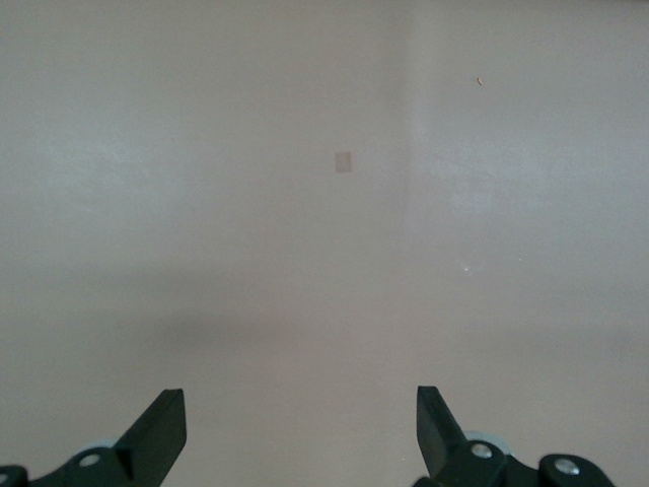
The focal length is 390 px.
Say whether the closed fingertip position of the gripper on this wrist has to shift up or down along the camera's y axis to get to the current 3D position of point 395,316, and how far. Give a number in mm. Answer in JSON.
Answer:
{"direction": "down", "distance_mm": 42}

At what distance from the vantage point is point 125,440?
116mm

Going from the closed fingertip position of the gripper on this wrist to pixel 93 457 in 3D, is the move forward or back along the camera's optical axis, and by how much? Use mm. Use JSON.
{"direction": "back", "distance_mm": 60}

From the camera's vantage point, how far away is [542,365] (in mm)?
608

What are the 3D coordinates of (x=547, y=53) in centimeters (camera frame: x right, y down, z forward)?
(31.8, -28.2, 56.5)

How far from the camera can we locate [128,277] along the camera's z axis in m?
0.60

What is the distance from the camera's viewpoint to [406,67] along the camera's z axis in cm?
56.9

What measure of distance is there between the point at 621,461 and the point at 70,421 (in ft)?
2.88

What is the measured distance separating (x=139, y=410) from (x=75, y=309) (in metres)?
0.19

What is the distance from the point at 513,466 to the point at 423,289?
504mm

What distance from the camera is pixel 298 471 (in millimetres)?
627

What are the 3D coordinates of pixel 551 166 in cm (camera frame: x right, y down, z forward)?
(33.2, -12.0, 58.0)

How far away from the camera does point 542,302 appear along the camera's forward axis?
23.58 inches

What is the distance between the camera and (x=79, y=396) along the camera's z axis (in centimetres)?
61.9

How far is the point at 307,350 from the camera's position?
0.61 m

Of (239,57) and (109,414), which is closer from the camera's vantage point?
(239,57)

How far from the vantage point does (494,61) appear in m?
0.57

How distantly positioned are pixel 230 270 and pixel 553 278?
49.2 centimetres

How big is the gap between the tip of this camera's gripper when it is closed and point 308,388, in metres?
0.48

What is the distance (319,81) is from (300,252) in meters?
0.25

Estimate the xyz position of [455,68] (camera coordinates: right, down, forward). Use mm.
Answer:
(186, -261, 568)

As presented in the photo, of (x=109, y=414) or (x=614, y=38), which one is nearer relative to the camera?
(x=614, y=38)

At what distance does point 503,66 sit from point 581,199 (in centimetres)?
22.9

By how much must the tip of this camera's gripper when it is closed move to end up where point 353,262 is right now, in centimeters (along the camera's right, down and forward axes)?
(4.9, -4.1, 43.2)
